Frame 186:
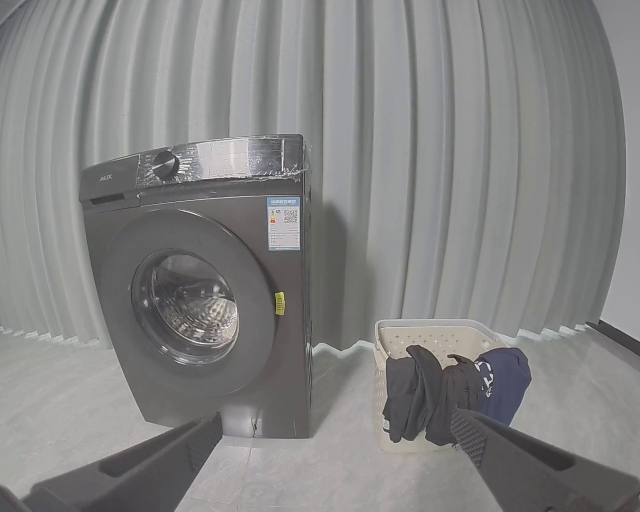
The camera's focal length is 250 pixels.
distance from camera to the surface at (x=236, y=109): 95.7 cm.
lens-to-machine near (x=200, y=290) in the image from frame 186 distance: 65.4 cm.
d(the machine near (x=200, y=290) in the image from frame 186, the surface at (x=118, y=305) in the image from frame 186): 22.3 cm.
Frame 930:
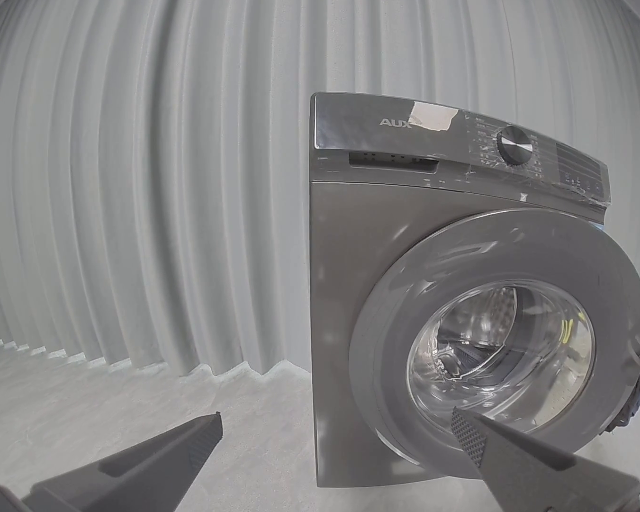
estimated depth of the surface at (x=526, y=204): 31.1 cm.
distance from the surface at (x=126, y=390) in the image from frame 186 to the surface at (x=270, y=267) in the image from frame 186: 93.5 cm.
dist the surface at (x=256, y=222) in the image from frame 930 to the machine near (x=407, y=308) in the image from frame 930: 65.9 cm.
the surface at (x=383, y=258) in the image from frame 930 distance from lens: 33.7 cm.
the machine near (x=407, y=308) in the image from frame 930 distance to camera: 32.5 cm.
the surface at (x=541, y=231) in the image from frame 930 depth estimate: 28.7 cm.
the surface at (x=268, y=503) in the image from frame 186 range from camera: 42.2 cm.
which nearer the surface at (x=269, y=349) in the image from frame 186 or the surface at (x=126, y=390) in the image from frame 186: The surface at (x=269, y=349) in the image from frame 186.
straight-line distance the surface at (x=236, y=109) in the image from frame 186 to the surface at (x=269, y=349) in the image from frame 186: 97.6 cm.
